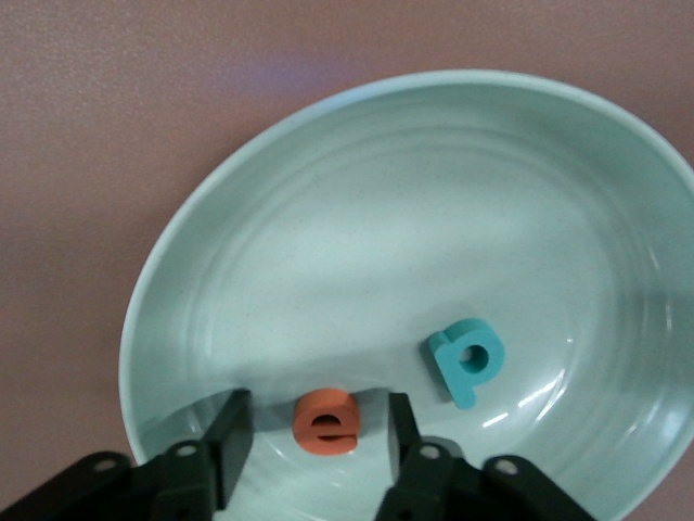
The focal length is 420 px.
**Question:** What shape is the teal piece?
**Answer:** Like a letter p

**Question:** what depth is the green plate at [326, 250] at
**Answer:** ~138mm

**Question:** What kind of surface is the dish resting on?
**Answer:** A plain brownish-pink surface

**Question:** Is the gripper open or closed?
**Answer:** The gripper is open.

